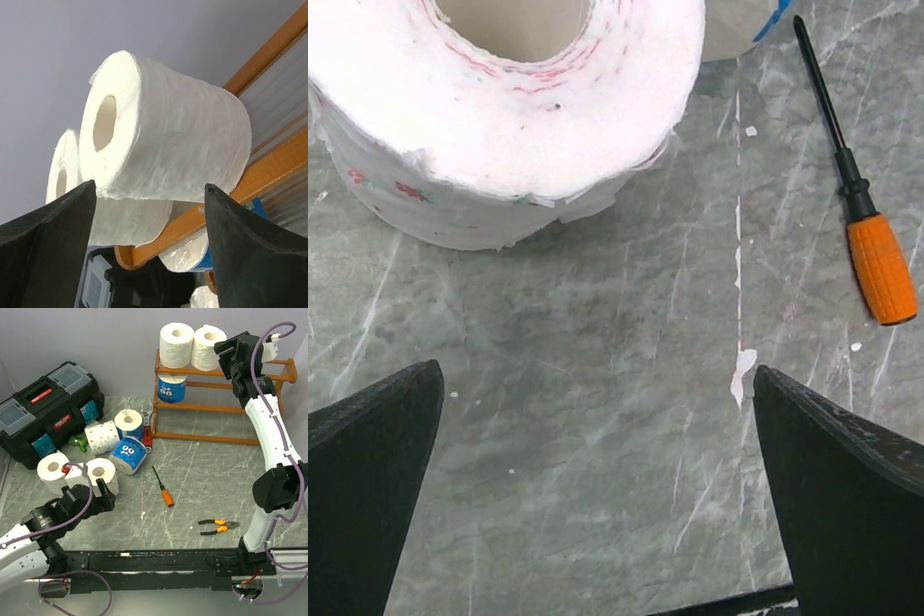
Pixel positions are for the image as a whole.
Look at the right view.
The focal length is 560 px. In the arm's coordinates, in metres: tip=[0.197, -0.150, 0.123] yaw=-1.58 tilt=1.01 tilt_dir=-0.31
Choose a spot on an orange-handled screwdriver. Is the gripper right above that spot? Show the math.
Orange-handled screwdriver: pixel (880, 256)
Spot straight below the gripper: (500, 360)
Offset right in the image ≈ 0.208 m
Offset up in the image ≈ 0.058 m
Image right, in the arm's axes = (cos(yaw), sin(yaw)) = (cos(-1.58), sin(-1.58)) = (-0.009, -1.000)
Image up, in the arm's axes = (-sin(yaw), cos(yaw)) = (1.000, -0.009)
Move = offset right × image right + offset up × image up = 0.208 × (-0.009, -1.000) + 0.058 × (1.000, -0.009) = (0.056, -0.209) m
Target = tip + move = (0.197, -0.150) + (0.056, -0.209) = (0.253, -0.359) m
Distance to move = √(0.056² + (-0.209)²) = 0.216 m
Lined up (within 0.02 m)? 0.216 ≥ 0.02, so no
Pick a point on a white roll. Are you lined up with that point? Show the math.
White roll: pixel (499, 103)
Spot straight below the gripper: (500, 360)
Offset right in the image ≈ -0.029 m
Offset up in the image ≈ 0.069 m
Image right, in the arm's axes = (cos(yaw), sin(yaw)) = (cos(-1.58), sin(-1.58)) = (-0.009, -1.000)
Image up, in the arm's axes = (-sin(yaw), cos(yaw)) = (1.000, -0.009)
Move = offset right × image right + offset up × image up = -0.029 × (-0.009, -1.000) + 0.069 × (1.000, -0.009) = (0.069, 0.028) m
Target = tip + move = (0.197, -0.150) + (0.069, 0.028) = (0.266, -0.122) m
Distance to move = √(0.069² + 0.028²) = 0.074 m
Lined up (within 0.02 m)? 0.074 ≥ 0.02, so no
